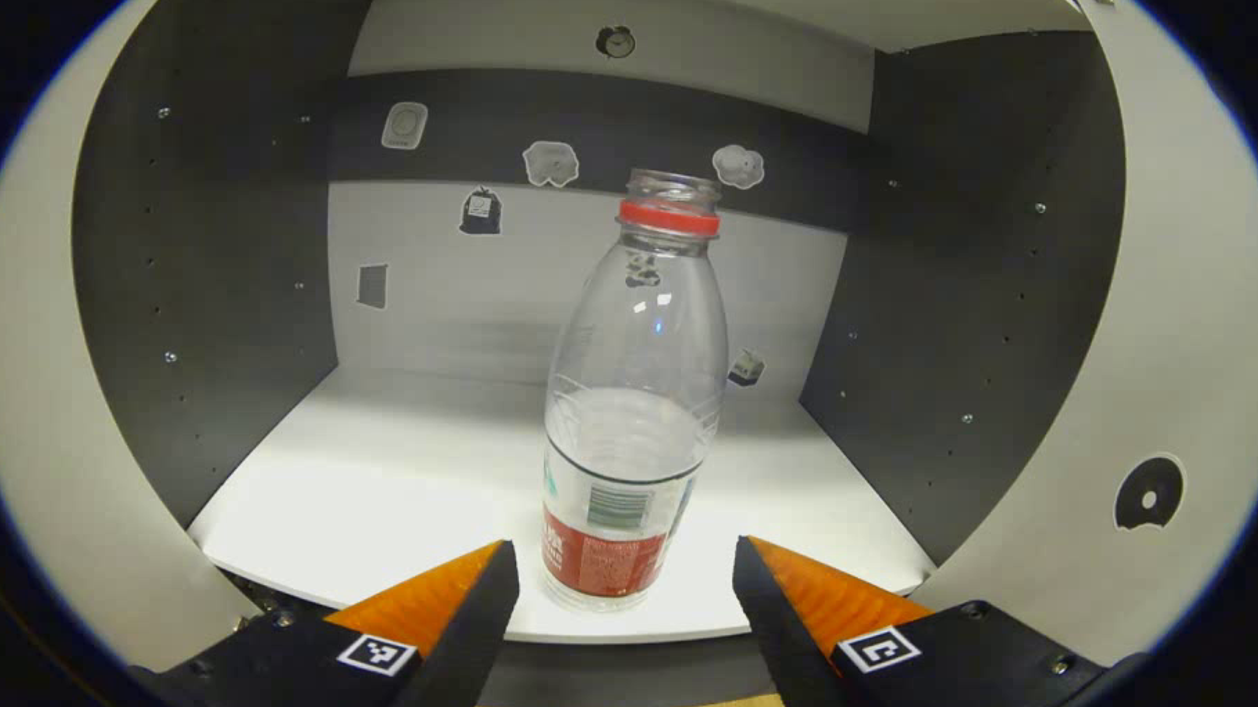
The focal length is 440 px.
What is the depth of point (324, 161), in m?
0.289
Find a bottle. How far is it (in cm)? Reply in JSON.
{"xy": [641, 360], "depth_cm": 12.5}
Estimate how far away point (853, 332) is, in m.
0.364
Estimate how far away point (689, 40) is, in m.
0.288
